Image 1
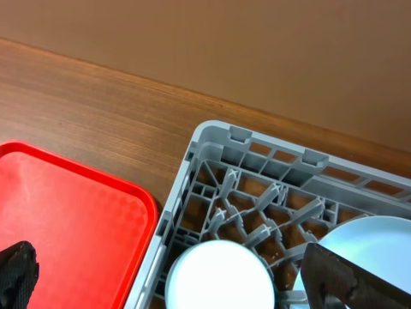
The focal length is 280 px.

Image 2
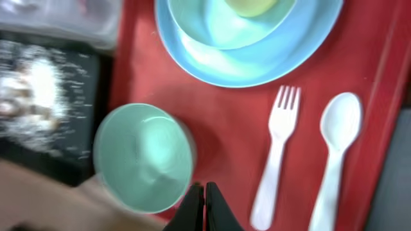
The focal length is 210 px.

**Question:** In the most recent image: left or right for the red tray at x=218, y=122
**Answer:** right

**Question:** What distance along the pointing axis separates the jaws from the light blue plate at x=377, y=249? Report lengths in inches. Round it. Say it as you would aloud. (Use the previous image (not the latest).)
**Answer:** six inches

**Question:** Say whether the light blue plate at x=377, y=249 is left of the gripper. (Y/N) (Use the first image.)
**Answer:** N

